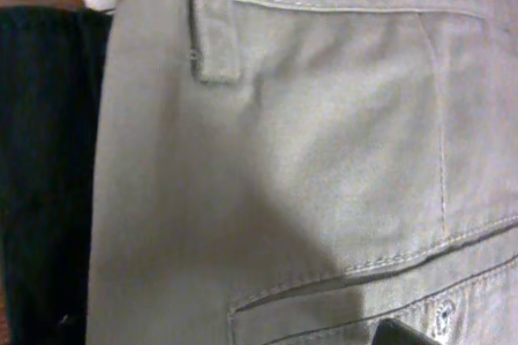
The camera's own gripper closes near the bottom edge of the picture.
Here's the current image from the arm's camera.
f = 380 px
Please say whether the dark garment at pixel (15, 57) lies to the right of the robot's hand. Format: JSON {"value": false}
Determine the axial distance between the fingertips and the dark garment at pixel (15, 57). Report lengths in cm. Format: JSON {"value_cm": 1.6}
